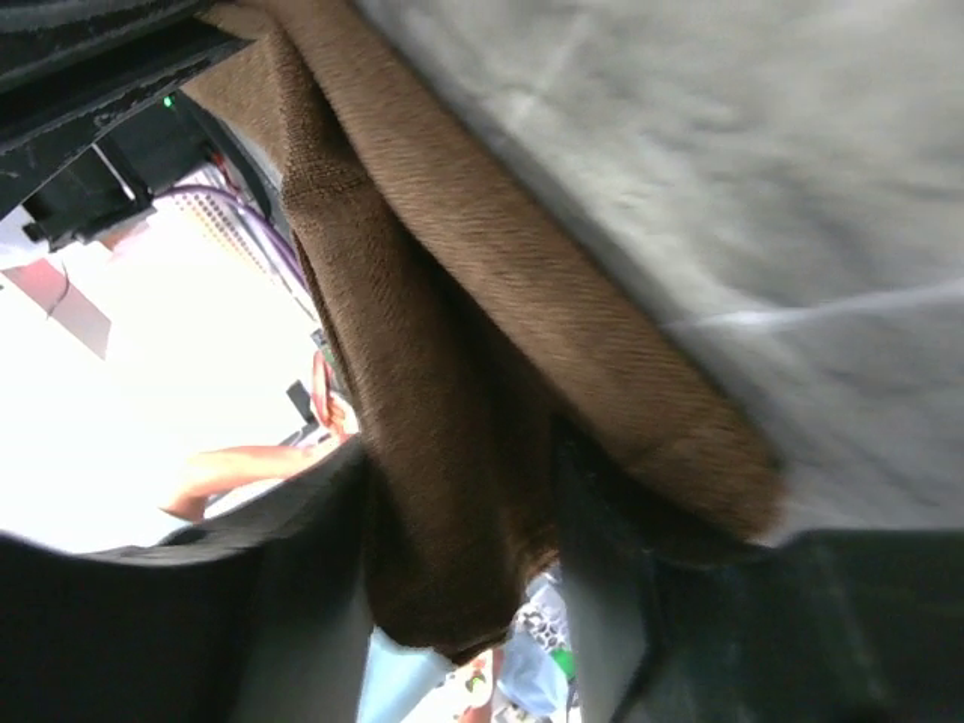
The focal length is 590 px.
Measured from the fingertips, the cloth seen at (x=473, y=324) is 3.2 centimetres away.
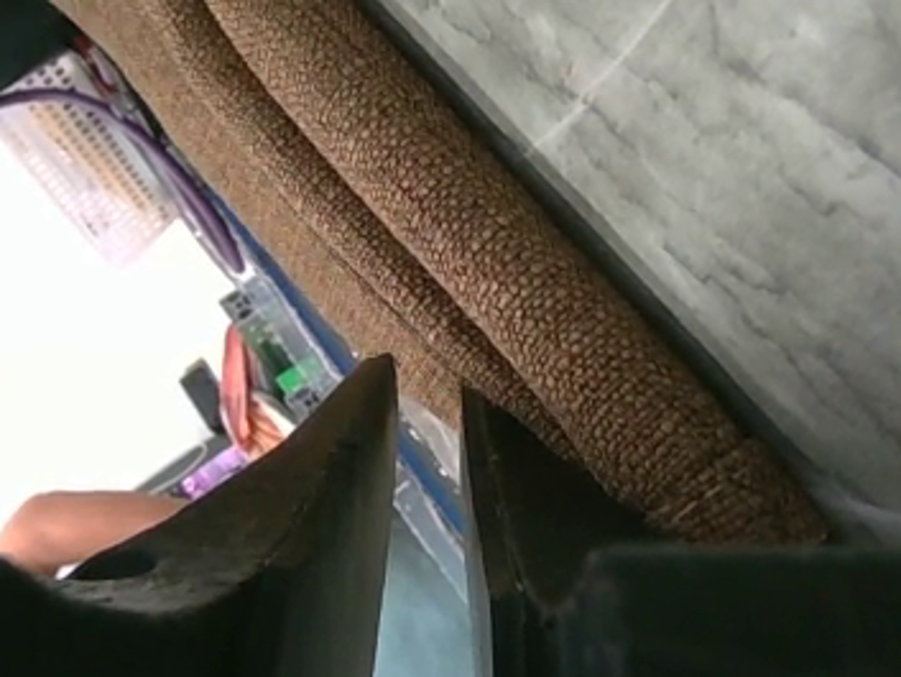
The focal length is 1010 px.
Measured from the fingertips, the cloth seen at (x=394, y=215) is 4.7 centimetres away.
